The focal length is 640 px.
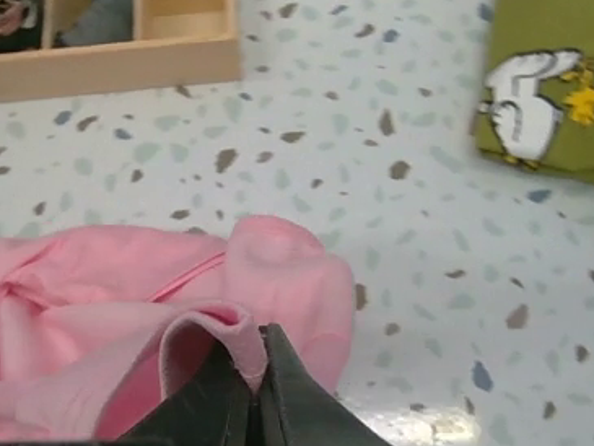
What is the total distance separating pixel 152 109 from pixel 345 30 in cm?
18.5

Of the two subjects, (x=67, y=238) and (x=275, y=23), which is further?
(x=275, y=23)

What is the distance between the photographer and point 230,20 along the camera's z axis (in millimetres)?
516

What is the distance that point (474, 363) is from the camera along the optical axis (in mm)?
455

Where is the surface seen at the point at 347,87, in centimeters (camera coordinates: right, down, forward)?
(4.2, -11.5, 55.5)

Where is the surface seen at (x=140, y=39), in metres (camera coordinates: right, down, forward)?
(-0.125, -0.146, 0.513)

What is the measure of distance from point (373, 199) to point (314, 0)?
0.207 metres

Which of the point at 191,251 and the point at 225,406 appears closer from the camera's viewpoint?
the point at 225,406

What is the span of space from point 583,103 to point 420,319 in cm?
19.5

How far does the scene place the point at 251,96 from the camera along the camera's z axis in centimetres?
55.0

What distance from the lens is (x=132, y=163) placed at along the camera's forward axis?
0.523 m

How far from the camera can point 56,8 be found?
53.1cm

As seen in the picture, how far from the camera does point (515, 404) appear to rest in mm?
444

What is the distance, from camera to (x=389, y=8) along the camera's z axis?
0.590 metres

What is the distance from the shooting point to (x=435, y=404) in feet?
1.454

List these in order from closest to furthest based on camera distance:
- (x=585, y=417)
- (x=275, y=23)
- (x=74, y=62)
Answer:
(x=585, y=417), (x=74, y=62), (x=275, y=23)

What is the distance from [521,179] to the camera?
0.518 metres

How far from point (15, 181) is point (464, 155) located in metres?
0.366

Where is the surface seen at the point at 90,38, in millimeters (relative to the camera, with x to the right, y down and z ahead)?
(-169, -151, 522)

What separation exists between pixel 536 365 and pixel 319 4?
0.361 metres

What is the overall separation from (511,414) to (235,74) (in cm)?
34.4

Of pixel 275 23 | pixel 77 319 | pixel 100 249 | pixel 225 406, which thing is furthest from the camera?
pixel 275 23

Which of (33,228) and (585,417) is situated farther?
(33,228)
